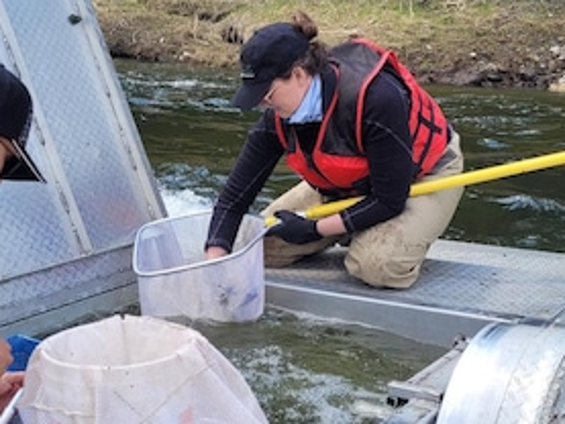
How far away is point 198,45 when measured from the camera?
48.9 ft

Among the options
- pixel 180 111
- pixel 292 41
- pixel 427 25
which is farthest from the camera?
pixel 427 25

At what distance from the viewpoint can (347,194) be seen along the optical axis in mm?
4737

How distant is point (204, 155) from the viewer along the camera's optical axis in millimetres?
9346

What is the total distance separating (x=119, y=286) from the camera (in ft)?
15.9

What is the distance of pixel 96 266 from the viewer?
4833 millimetres

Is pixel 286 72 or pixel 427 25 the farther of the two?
pixel 427 25

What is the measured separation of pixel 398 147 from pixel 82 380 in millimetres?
2278

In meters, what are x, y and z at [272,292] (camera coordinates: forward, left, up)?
(4.66, 0.05, -0.37)

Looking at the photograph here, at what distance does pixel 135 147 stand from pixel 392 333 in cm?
174

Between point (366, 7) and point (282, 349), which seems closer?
point (282, 349)

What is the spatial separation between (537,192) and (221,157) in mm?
2905

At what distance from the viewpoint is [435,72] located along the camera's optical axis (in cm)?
1254

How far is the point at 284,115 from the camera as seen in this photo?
4.24 metres

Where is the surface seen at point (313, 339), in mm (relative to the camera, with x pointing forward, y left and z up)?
(4261, -129, -532)

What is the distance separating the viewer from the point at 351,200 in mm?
4603

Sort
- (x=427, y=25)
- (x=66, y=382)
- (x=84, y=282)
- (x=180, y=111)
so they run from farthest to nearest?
(x=427, y=25) > (x=180, y=111) > (x=84, y=282) > (x=66, y=382)

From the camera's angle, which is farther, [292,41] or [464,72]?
[464,72]

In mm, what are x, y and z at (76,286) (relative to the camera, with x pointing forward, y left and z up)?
(4684, 932, -337)

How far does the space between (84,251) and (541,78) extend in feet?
27.4

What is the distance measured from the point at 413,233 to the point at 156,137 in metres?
6.02

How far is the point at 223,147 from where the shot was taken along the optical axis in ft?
31.8

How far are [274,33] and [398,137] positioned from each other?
0.69 m
